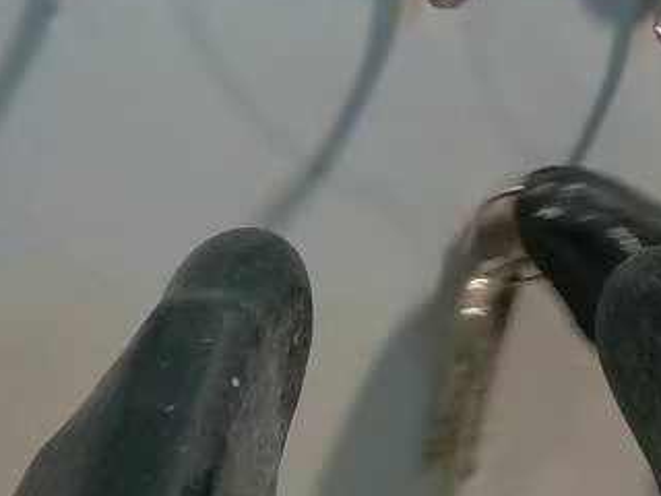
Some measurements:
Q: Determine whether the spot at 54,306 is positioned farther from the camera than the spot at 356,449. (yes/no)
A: no
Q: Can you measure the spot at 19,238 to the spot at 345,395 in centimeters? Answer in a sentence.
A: The 3D distance between the spot at 19,238 and the spot at 345,395 comes to 7.5 centimeters.
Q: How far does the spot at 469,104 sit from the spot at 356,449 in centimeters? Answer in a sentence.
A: The spot at 356,449 and the spot at 469,104 sit about 7.9 centimeters from each other.
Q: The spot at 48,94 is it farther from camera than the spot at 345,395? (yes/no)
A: no
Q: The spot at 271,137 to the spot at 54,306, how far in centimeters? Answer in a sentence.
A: The vector from the spot at 271,137 to the spot at 54,306 has a length of 4.9 centimeters.
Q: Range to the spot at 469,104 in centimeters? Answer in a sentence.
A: The spot at 469,104 appears at a camera distance of 17.6 centimeters.
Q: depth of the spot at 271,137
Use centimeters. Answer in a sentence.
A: Along the camera's viewing axis, the spot at 271,137 is 16.0 centimeters out.
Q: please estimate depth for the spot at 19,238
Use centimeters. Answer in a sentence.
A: From where the picture was taken, the spot at 19,238 is about 14.5 centimeters away.
